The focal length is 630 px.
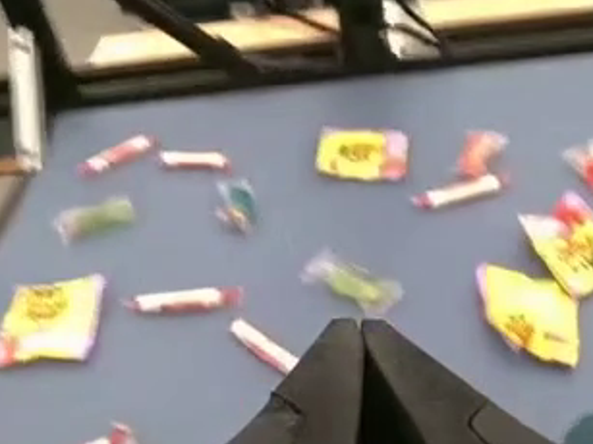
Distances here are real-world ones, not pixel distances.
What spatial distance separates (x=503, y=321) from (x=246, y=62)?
1.418 ft

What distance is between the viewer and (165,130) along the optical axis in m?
0.684

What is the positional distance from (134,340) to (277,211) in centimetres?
16.9

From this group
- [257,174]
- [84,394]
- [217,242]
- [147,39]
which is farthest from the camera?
[147,39]

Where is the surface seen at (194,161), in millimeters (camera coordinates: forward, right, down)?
(628, -102, -60)

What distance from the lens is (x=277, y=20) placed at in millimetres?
853

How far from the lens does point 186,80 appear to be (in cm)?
73.4

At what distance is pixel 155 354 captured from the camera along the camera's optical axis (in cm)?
46.5

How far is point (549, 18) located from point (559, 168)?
0.261 meters

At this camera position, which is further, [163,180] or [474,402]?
[163,180]

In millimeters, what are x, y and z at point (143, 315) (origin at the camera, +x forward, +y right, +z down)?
(494, -120, 74)

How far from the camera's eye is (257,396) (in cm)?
42.6

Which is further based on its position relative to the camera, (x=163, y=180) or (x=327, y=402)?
(x=163, y=180)

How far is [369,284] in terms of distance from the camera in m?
0.474

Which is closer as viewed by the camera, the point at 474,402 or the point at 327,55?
the point at 474,402

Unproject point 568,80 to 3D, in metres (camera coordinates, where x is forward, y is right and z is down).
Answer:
(0.645, 0.282, -0.147)

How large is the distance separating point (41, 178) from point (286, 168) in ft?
0.853

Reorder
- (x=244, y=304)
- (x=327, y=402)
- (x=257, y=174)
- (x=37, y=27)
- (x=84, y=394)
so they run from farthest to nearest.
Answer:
(x=37, y=27), (x=257, y=174), (x=244, y=304), (x=84, y=394), (x=327, y=402)

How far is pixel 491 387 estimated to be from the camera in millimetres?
406

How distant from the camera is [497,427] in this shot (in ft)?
0.221

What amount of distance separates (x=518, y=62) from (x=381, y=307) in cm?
36.9

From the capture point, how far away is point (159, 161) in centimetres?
64.6

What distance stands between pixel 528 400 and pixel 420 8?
0.488m
